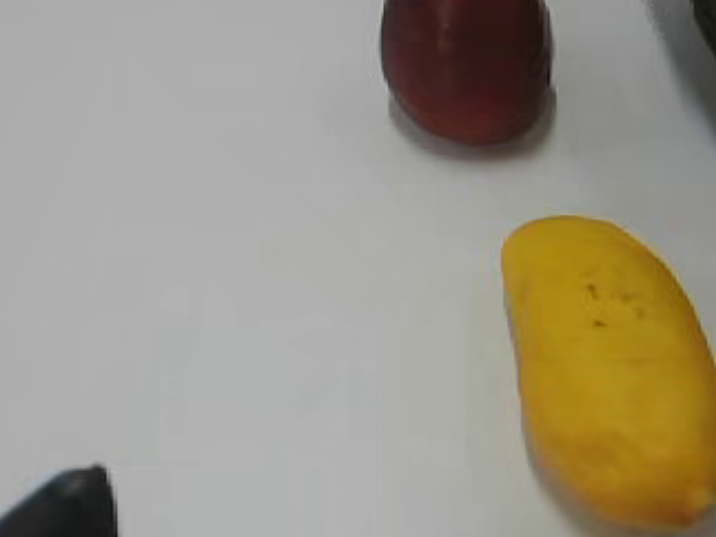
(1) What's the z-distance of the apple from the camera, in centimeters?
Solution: From the lens, the apple is about 44.4 cm away.
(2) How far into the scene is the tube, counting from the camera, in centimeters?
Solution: I can't answer that: there isn't a tube in the photo.
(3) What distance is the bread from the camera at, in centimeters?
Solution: The camera can't see the bread from here.
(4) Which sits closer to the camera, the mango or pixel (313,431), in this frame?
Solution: In the comparison between the mango and pixel (313,431), the closer to the camera is the mango.
